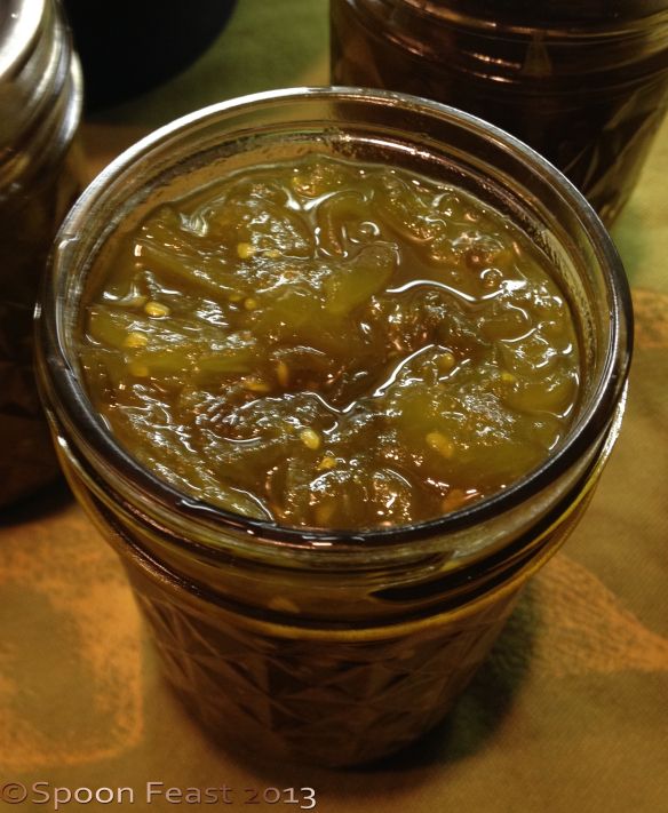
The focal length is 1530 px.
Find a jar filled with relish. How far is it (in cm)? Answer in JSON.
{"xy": [331, 399], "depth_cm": 18.4}
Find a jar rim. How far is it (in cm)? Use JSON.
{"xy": [308, 535], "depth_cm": 16.0}
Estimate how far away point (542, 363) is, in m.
0.188
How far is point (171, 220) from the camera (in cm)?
20.3
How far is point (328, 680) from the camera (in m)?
0.188
